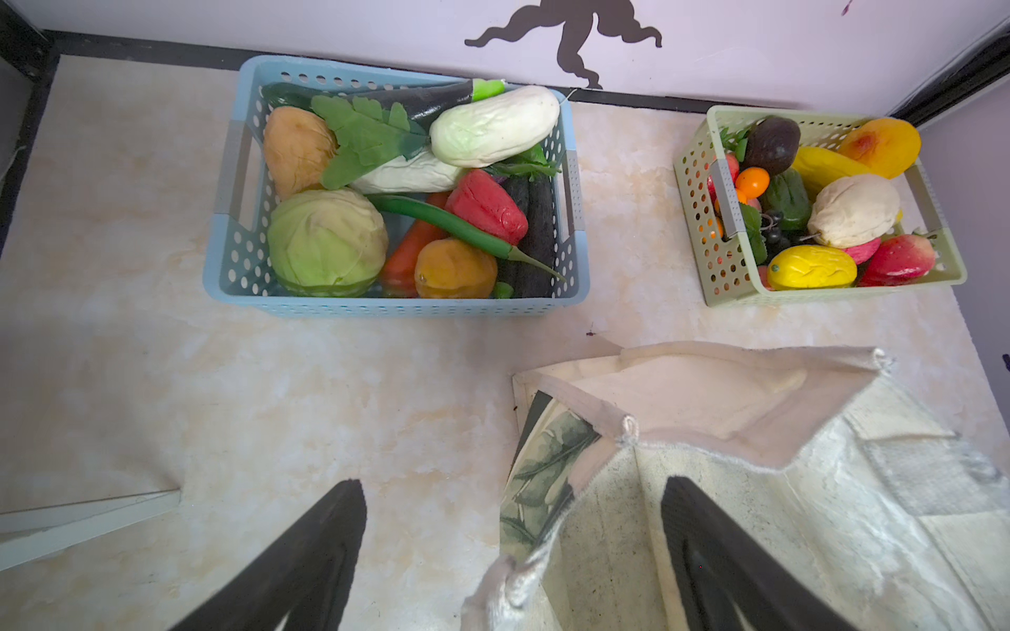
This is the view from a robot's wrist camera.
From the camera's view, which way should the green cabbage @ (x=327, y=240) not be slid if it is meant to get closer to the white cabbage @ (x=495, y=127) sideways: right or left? left
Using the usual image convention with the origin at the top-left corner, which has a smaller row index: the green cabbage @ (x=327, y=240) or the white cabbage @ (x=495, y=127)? the white cabbage
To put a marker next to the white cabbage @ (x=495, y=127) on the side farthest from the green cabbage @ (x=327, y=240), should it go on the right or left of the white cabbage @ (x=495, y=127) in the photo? right
